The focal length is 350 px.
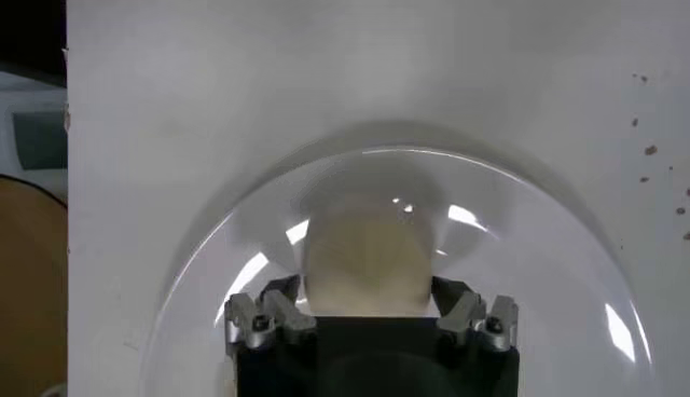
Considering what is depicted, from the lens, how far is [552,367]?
23.6 centimetres

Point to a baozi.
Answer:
[367, 248]

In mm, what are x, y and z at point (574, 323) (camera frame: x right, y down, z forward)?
(150, 82, 233)

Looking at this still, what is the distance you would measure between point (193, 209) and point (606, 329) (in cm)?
28.9

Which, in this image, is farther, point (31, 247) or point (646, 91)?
point (31, 247)

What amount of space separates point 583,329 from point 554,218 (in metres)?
0.080

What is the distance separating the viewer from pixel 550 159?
243 mm

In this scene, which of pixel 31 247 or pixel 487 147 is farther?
pixel 31 247

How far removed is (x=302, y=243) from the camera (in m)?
0.233

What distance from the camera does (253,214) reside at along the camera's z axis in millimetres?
220

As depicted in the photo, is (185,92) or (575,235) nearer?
(575,235)

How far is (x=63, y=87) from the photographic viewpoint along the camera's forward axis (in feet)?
2.335

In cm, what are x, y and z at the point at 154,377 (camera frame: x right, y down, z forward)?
(-12.3, 11.1, 22.1)

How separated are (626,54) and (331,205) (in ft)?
0.755

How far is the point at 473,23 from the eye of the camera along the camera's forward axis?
245 millimetres

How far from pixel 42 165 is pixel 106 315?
72.9 cm

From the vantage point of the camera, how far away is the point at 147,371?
0.719 ft

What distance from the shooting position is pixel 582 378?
23.5cm
